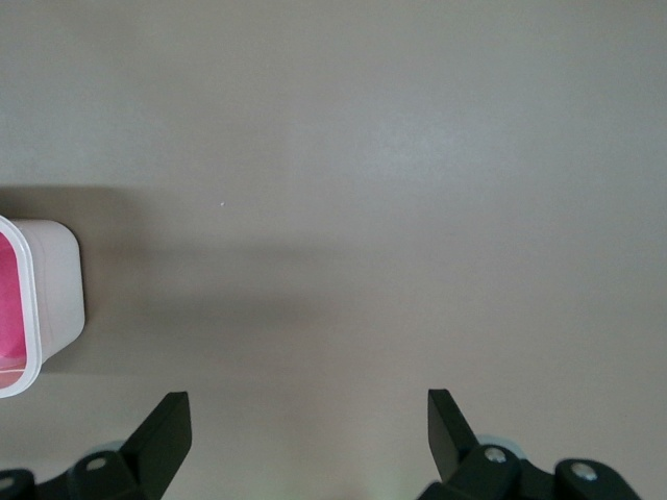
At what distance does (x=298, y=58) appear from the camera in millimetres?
563

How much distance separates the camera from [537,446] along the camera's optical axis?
2.120 feet

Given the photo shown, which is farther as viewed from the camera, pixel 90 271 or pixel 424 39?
pixel 90 271

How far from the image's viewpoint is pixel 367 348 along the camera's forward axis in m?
0.630

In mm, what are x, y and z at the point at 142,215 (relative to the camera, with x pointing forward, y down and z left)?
(608, -55, 294)

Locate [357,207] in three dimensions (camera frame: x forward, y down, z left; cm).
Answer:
(59.5, -6.5, -3.2)

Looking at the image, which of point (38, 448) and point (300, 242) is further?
point (38, 448)

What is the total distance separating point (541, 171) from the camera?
1.892 ft

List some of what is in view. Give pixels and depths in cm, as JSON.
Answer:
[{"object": "box", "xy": [58, 297], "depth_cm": 54.9}]

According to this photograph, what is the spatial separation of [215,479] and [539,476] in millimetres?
710

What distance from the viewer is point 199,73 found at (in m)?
0.571

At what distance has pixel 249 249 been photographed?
611 millimetres

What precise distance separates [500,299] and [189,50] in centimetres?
58.2

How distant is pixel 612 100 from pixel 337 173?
0.397 m

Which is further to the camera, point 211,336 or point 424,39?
point 211,336

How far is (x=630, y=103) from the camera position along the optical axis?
1.828ft

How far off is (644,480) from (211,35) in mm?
958

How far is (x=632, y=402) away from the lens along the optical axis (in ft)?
2.060
